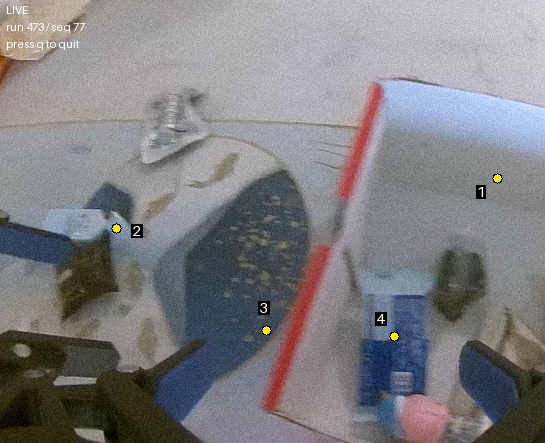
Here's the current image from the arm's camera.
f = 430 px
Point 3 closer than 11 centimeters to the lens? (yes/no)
no

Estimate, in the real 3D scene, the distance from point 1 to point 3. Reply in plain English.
About 18.1 centimeters.

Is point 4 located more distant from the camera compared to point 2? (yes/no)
no

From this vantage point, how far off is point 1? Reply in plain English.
Maybe 25.3 centimeters.

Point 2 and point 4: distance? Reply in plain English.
Close to 26.2 centimeters.

